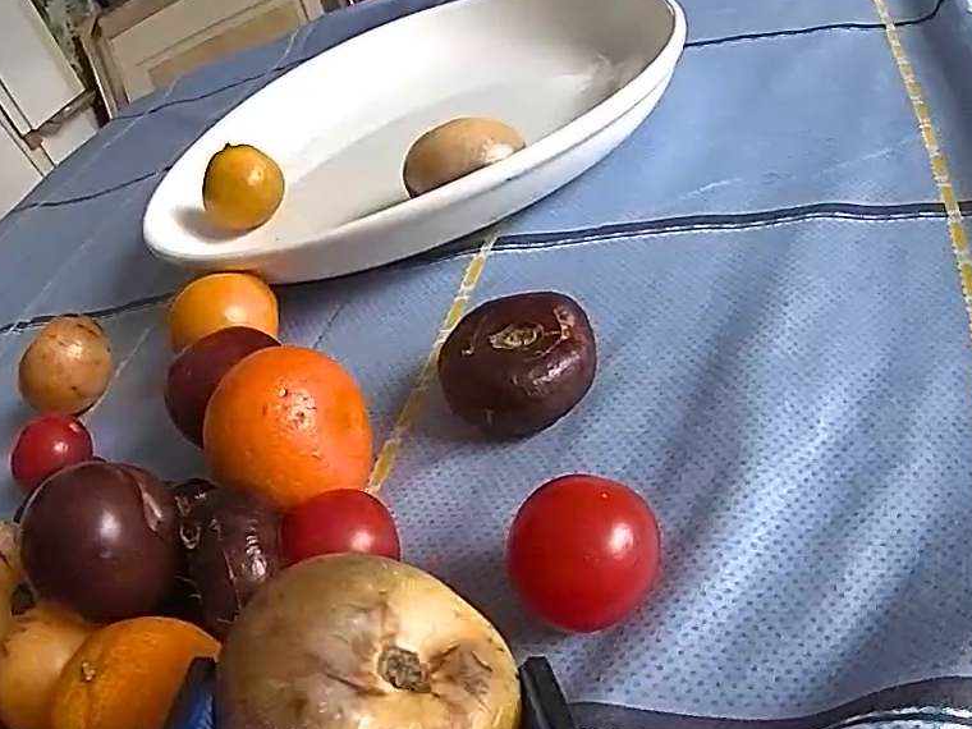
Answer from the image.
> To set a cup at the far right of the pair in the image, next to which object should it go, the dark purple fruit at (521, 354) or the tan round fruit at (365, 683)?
the dark purple fruit
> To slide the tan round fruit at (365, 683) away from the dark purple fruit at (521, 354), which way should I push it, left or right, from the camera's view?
left
